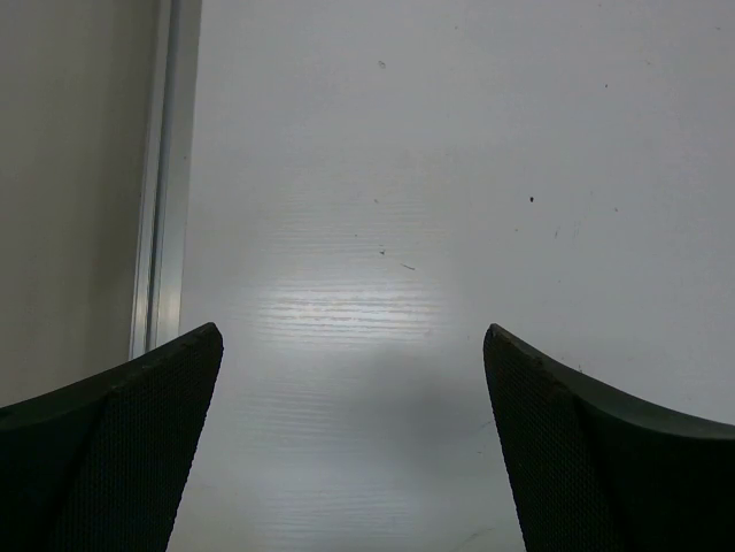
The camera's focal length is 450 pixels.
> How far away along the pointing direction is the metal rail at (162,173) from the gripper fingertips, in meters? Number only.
0.218
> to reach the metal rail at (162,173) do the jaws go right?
nope
